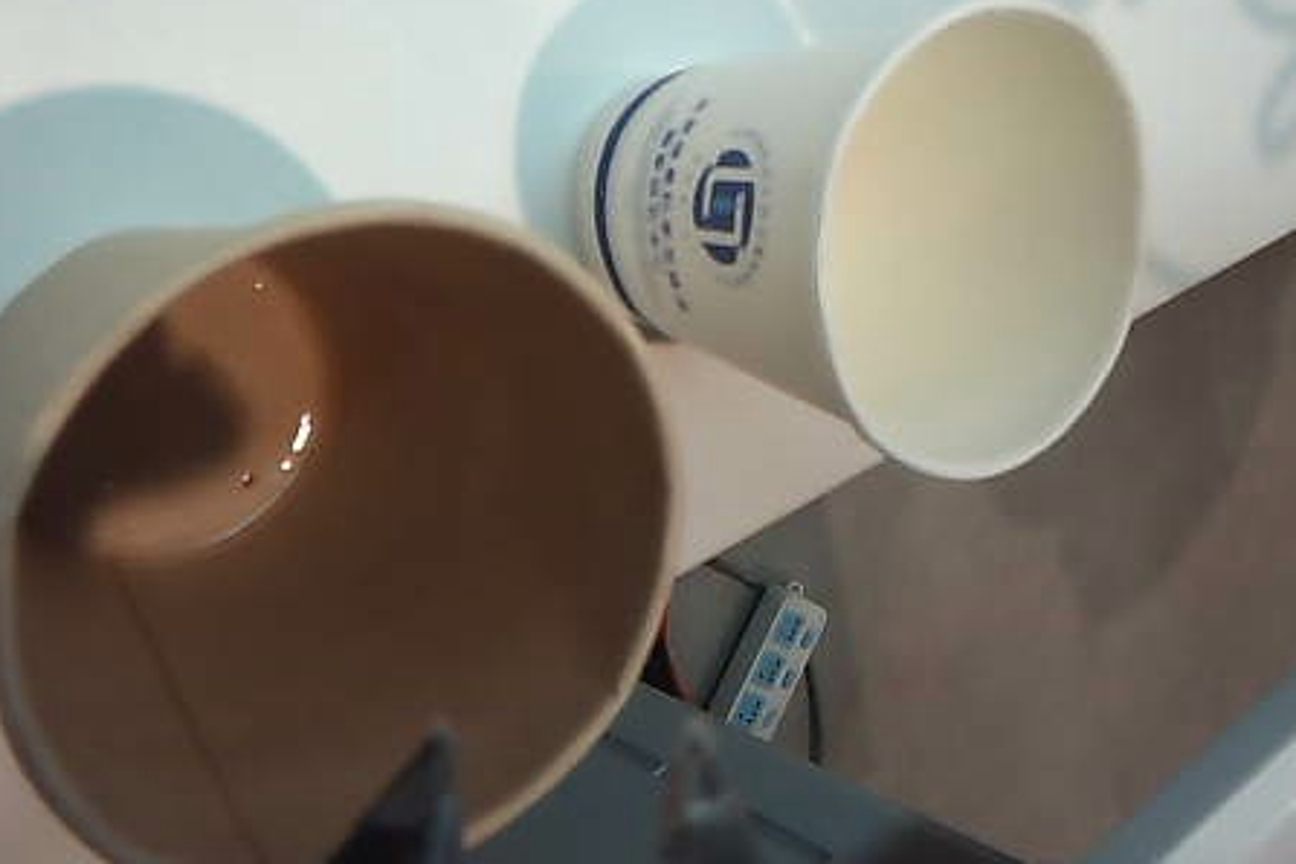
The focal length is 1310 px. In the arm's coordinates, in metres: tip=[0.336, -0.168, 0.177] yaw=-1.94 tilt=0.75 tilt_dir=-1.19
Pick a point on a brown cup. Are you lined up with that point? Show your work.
Brown cup: pixel (331, 479)
Going straight down, the gripper lands at: (133, 466)
Error right in the picture ≈ 0.029 m
Error up in the picture ≈ -0.004 m
Picture right, in the arm's axes = (cos(yaw), sin(yaw)) = (cos(-1.94), sin(-1.94)) = (-0.361, -0.933)
Picture up, in the arm's axes = (-sin(yaw), cos(yaw)) = (0.933, -0.361)
Move = error right · picture right + error up · picture up = 0.029 · (-0.361, -0.933) + (-0.004) · (0.933, -0.361) = (-0.014, -0.026) m
New position = tip + move = (0.336, -0.168) + (-0.014, -0.026) = (0.322, -0.194) m
Length of the move = √((-0.014)² + (-0.026)²) = 0.030 m
Lined up (within 0.02 m)? 0.030 ≥ 0.02, so no
